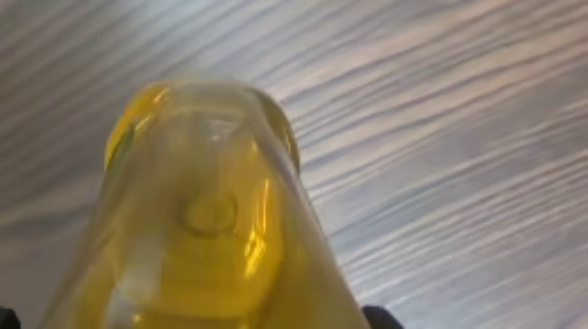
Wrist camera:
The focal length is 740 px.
the point at (x=135, y=32) observed depth = 30.0 cm
distance the point at (x=266, y=234) to the point at (x=17, y=171) = 24.1 cm
the point at (x=473, y=80) distance from lens = 34.2 cm
